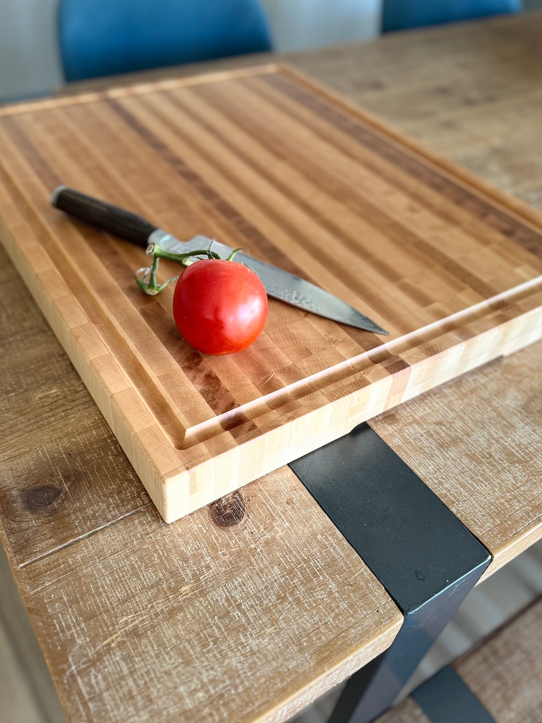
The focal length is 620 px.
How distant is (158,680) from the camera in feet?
1.44

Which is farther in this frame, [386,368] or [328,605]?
[386,368]

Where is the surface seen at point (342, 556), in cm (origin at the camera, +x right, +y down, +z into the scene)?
(6, 16, 52)

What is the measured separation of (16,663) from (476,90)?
1431 millimetres

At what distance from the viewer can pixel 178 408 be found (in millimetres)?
528

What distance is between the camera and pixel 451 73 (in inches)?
54.2

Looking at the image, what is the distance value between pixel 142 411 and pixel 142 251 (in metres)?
0.24

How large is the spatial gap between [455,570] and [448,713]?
0.33 metres

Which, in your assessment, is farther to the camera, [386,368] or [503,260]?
[503,260]

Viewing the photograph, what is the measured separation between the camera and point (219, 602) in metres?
0.48

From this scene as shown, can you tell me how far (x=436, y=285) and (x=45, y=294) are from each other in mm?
418

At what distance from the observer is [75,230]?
0.70 m

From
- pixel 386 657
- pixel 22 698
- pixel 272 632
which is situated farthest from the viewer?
pixel 22 698

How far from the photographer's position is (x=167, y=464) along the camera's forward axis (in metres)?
0.48

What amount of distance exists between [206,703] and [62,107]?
88cm

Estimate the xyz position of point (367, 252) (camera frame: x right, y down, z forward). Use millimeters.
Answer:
(112, -127, 721)

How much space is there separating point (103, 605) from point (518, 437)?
16.4 inches

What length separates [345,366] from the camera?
1.94ft

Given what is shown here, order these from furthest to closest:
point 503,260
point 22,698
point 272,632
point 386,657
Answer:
point 22,698 > point 503,260 > point 386,657 > point 272,632

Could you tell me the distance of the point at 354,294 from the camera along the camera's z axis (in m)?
0.67

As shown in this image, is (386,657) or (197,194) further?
(197,194)

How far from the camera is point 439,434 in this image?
24.4 inches

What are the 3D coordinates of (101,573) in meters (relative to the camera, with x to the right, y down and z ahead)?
(-0.13, 0.17, 0.49)
